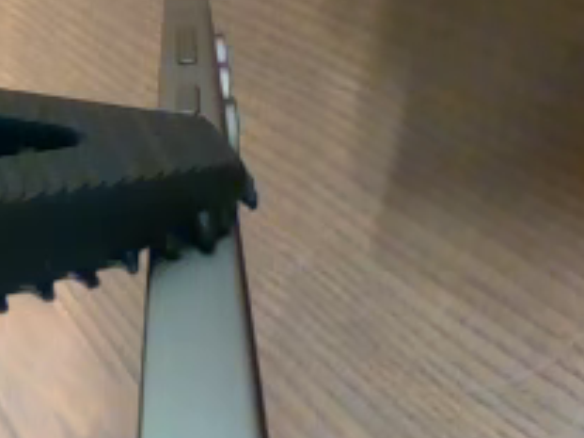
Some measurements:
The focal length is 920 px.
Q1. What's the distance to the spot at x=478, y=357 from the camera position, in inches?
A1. 7.9

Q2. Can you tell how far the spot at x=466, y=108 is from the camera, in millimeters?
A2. 202

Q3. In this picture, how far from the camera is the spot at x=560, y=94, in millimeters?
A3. 185

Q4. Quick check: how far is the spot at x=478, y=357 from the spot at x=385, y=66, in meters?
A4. 0.070

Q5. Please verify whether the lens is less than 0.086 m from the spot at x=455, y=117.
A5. no

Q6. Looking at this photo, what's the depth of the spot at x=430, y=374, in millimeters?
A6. 209

